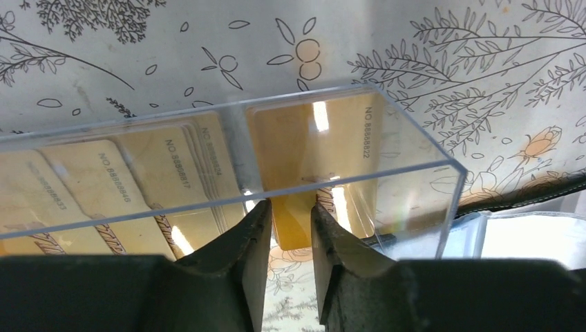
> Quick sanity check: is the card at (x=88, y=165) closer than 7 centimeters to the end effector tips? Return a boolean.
False
